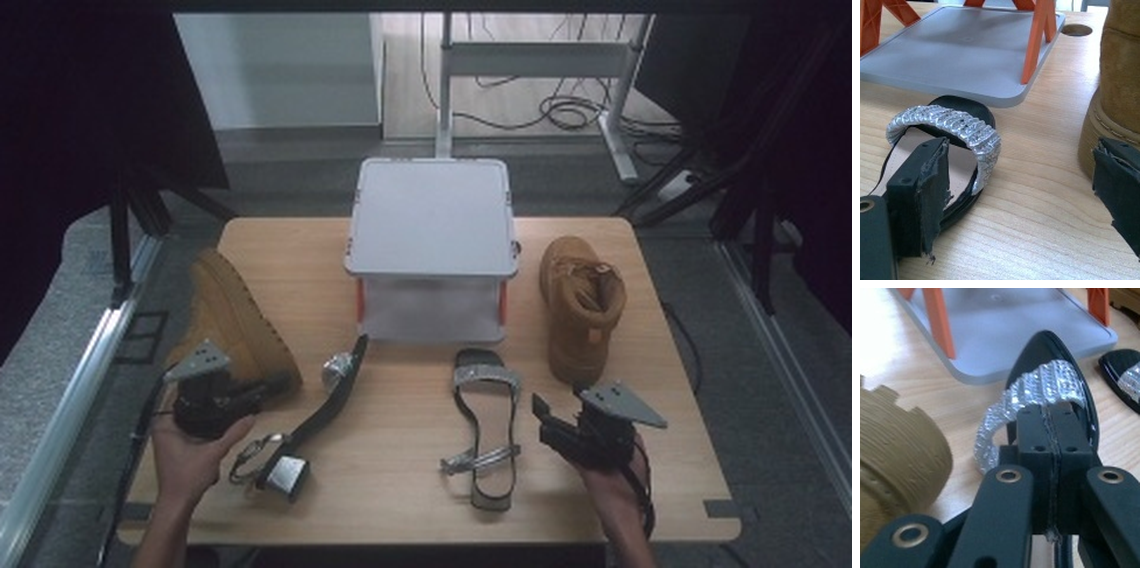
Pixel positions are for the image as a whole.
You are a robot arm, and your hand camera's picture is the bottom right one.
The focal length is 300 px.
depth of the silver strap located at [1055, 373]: 7.0 in
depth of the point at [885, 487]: 5.5 in
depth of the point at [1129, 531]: 2.2 in
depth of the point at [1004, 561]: 2.0 in
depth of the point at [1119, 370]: 13.0 in
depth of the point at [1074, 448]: 3.4 in
